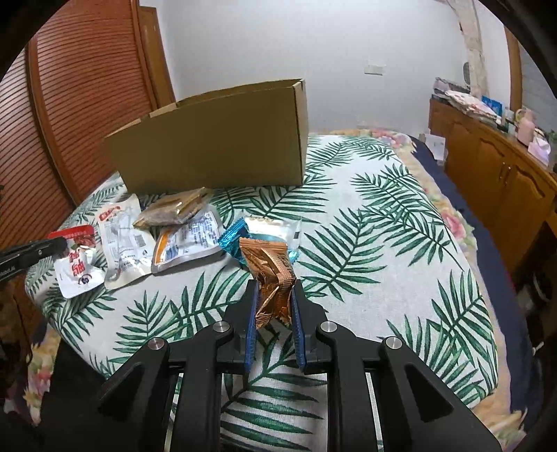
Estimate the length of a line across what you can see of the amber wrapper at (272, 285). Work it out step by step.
Physical size ~ 5.3 cm
Opposite edges: (263, 240), (279, 319)
Size in pixels = sqrt((279 - 263)**2 + (319 - 240)**2) = 81 px
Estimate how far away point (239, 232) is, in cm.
17.7
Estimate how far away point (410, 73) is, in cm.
124.0
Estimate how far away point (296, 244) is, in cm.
19.2
